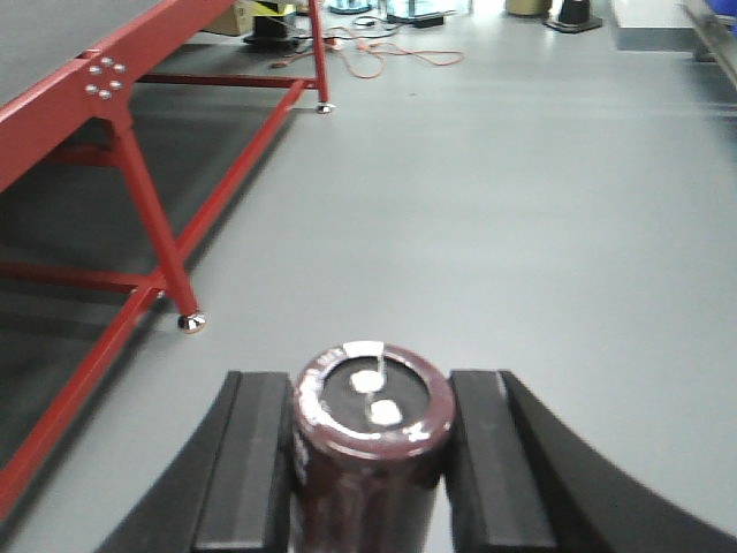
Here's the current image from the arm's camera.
distant one of the point at (x=299, y=353), the capacitor near (x=372, y=432): the point at (x=299, y=353)
depth of the point at (x=93, y=303): 5.5 feet
farther object (the point at (x=115, y=279) | the point at (x=55, y=183)): the point at (x=55, y=183)
the point at (x=521, y=39) depth from viewpoint: 9.8 feet
sensor-to-point at (x=352, y=39) distance: 10.3 feet
sensor-to-point at (x=551, y=258) distance: 5.6 feet
